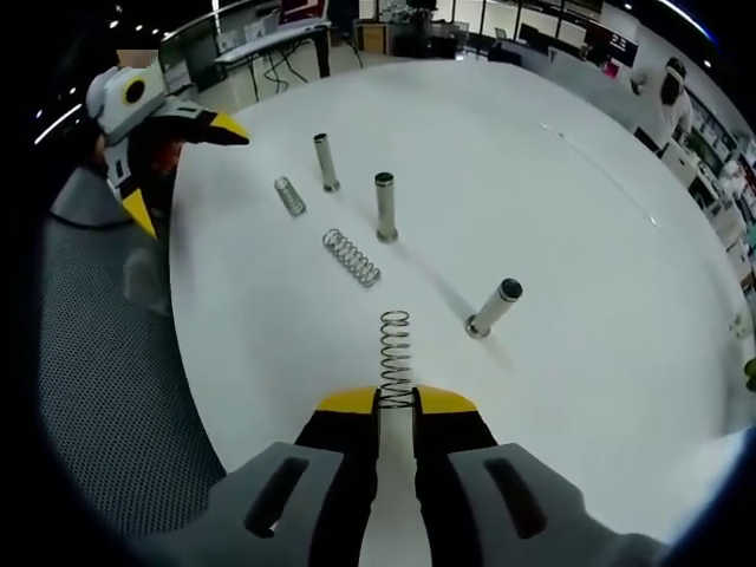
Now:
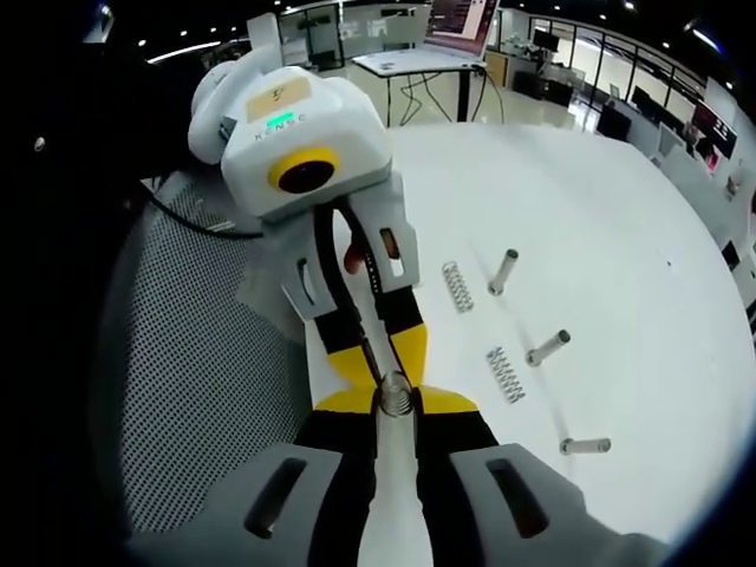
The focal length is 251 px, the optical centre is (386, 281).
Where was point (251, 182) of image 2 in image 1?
moved
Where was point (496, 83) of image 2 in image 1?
[375, 52]
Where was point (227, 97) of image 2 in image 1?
moved
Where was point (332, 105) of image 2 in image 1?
moved
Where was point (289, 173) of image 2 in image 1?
moved
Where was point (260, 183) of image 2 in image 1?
moved
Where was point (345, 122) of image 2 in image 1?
moved
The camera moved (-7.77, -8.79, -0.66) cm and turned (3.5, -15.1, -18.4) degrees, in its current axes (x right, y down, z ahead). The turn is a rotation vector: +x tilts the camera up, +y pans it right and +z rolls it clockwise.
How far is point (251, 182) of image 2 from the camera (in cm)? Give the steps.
In image 1: it moved, so can't triangulate
Depth by eye ≈ 7.6 cm
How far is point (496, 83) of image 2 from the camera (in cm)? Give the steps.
In image 1: (375, 52)
Lens distortion: too large to triangulate
Depth by eye ≈ 322.3 cm
